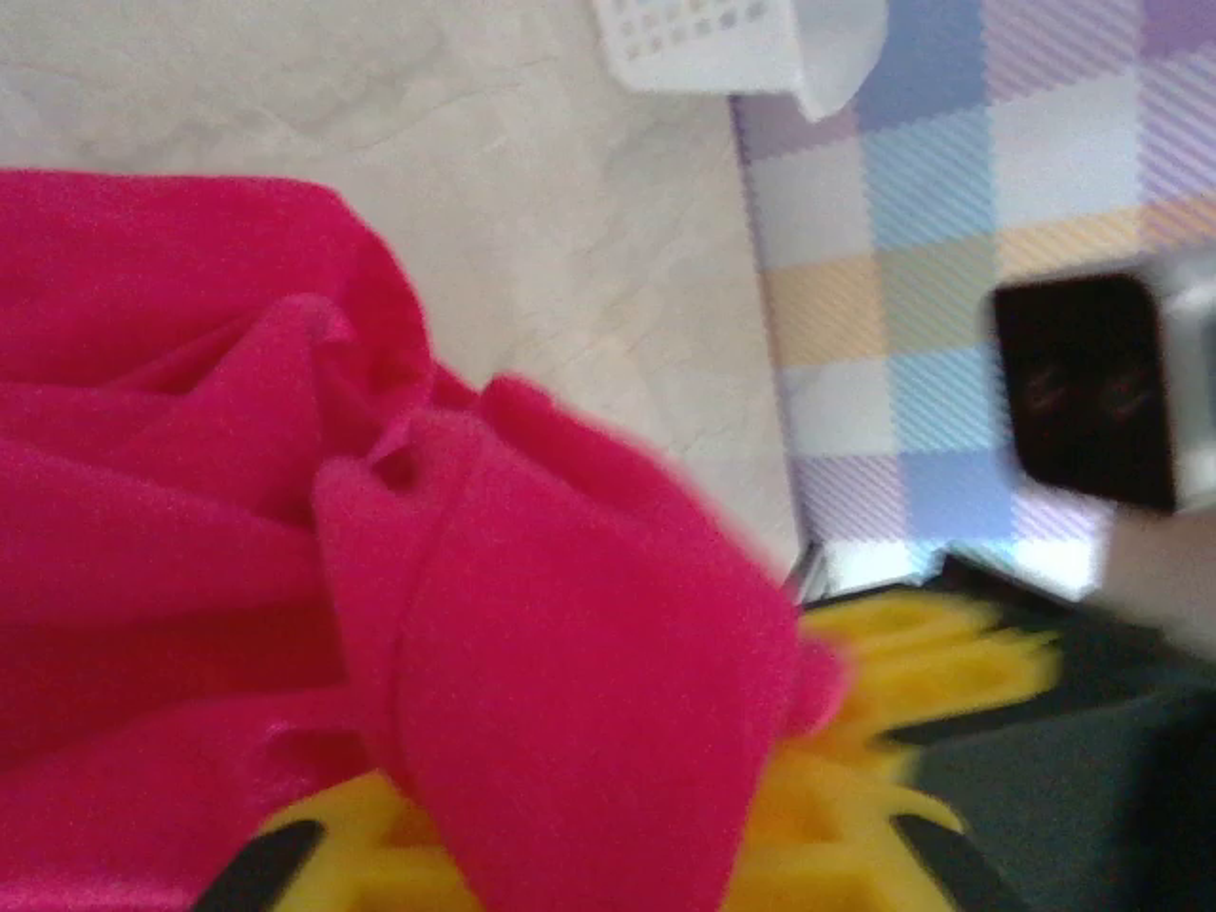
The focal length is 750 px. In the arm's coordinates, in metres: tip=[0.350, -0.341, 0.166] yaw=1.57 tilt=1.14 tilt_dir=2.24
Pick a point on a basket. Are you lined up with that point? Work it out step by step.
Basket: pixel (741, 38)
Going straight down, the gripper lands at: (133, 680)
Gap right in the image ≈ 0.203 m
Gap up in the image ≈ 0.250 m
Image right, in the arm's axes = (cos(yaw), sin(yaw)) = (cos(1.57), sin(1.57)) = (0.001, 1.000)
Image up, in the arm's axes = (-sin(yaw), cos(yaw)) = (-1.000, 0.001)
Move = gap right × image right + gap up × image up = 0.203 × (0.001, 1.000) + 0.250 × (-1.000, 0.001) = (-0.250, 0.203) m
New position = tip + move = (0.350, -0.341) + (-0.250, 0.203) = (0.100, -0.138) m
Distance to move = √((-0.250)² + 0.203²) = 0.322 m
Lined up (within 0.02 m)? 0.322 ≥ 0.02, so no
